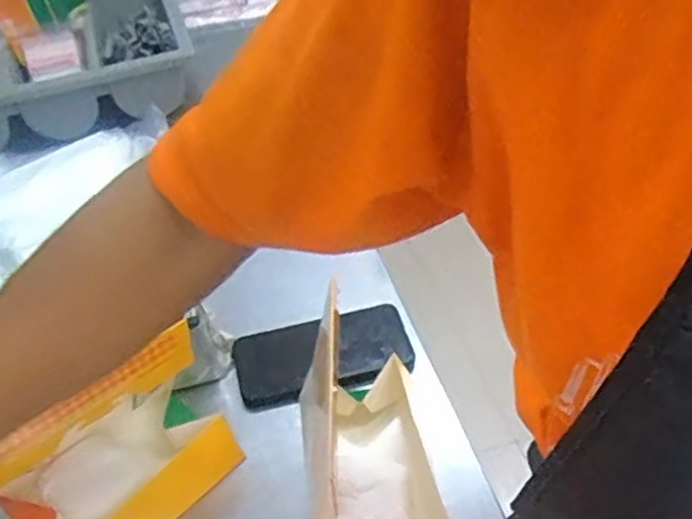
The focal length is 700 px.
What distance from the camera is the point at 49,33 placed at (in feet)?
3.24

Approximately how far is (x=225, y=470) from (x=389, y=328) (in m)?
0.21

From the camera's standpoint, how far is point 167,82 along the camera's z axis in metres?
0.93

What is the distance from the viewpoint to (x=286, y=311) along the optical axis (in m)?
0.69

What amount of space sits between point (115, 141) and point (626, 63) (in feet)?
2.51

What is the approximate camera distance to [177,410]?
0.65 m

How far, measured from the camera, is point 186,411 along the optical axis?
65.0 centimetres

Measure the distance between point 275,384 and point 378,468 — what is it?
0.499 feet

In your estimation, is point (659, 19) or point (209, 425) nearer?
point (659, 19)

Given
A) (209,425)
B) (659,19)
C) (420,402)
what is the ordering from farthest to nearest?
(420,402) > (209,425) > (659,19)

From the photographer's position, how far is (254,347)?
0.67 m

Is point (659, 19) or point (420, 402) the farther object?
point (420, 402)

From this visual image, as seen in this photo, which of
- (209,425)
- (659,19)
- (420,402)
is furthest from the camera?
(420,402)

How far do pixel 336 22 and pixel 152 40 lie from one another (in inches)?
29.51

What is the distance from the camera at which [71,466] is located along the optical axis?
537 mm

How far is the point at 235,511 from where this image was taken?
0.60 meters

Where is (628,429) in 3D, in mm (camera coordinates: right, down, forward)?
(92, 56, 224)

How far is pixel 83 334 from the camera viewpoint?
1.159 feet

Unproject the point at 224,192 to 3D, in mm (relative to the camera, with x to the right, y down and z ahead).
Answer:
(-53, -28, 310)

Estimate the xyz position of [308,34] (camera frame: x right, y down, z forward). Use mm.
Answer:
(-14, -81, 271)

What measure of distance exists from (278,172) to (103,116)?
74.0cm

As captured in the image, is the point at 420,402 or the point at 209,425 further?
the point at 420,402

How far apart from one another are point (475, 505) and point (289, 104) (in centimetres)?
41.2
